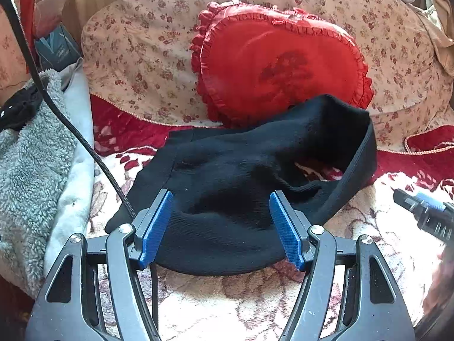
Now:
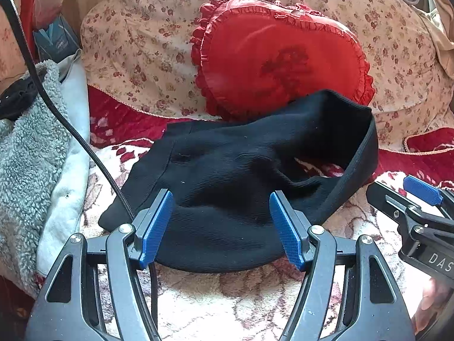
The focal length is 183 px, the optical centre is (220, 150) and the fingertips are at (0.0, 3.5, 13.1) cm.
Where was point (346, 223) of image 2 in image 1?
[345, 225]
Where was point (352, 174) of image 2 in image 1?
[351, 176]
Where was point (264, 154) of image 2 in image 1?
[265, 160]
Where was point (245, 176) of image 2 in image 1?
[247, 182]
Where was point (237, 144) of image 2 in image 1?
[239, 151]
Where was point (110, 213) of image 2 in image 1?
[116, 219]
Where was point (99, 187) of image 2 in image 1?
[104, 195]
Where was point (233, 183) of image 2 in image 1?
[236, 189]
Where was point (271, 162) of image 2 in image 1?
[272, 168]
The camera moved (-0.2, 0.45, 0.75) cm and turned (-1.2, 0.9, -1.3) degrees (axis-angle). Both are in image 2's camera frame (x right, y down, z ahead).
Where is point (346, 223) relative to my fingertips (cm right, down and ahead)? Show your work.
Match in image 1: (345, 225)
Lens distortion: too large to triangulate
Depth by eye ≈ 19.0 cm
Right of the camera ≈ 17.0 cm
Down from the camera ≈ 9.8 cm
From the fingertips = (right, down, depth) − fingertips = (17.0, 9.8, 19.0) − (0.0, 3.5, 13.1) = (17.0, 6.3, 5.9) cm
Between the fingers? no
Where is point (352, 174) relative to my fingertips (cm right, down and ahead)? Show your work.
Match in image 1: (351, 176)
Lens distortion: too large to triangulate
Depth by eye ≈ 16.2 cm
Right of the camera ≈ 14.6 cm
Down from the camera ≈ 2.6 cm
From the fingertips = (right, down, depth) − fingertips = (14.6, 2.6, 16.2) − (0.0, 3.5, 13.1) = (14.6, -0.9, 3.1) cm
Between the fingers? no
